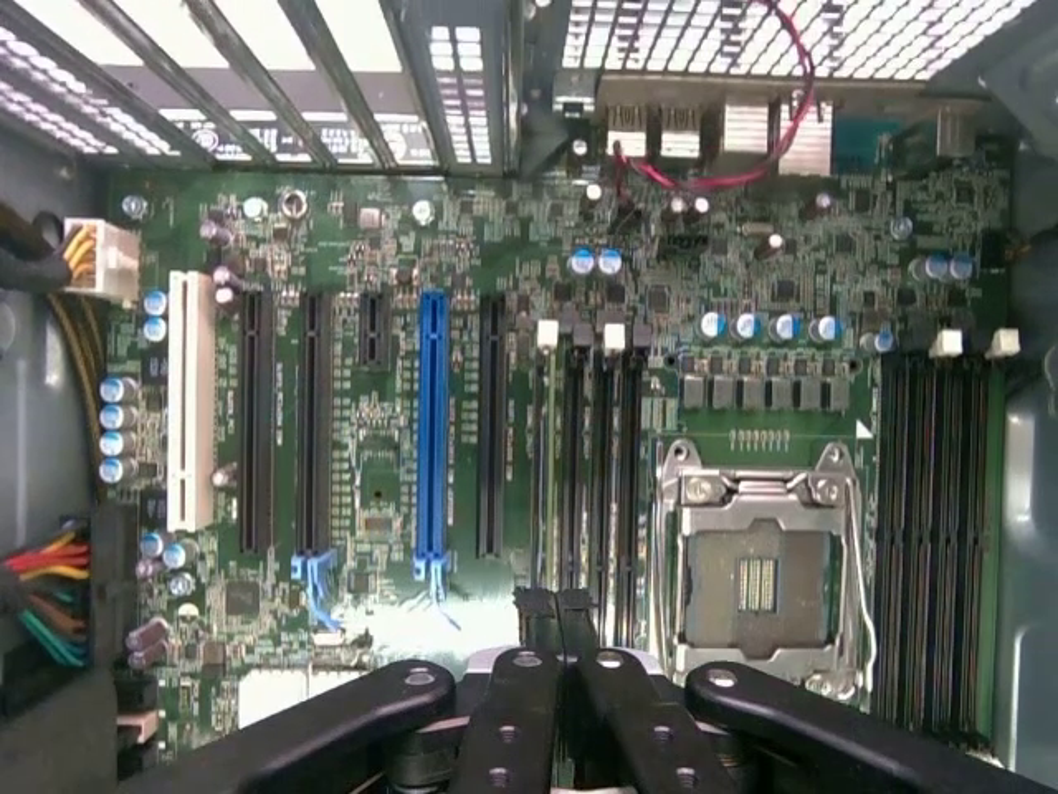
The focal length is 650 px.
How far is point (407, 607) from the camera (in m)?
0.230
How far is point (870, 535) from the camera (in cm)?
23.4
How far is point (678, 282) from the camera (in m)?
0.231
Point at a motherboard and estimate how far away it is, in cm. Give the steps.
Location: (409, 401)
Edges: (104, 464), (995, 435)
Apparent size = √((995 - 104)² + (464 - 435)²) = 891 px
True size ≈ 31.2 cm
Distance = focal length × true size / apparent size = 650 × 31.2 / 891 = 22.8 cm
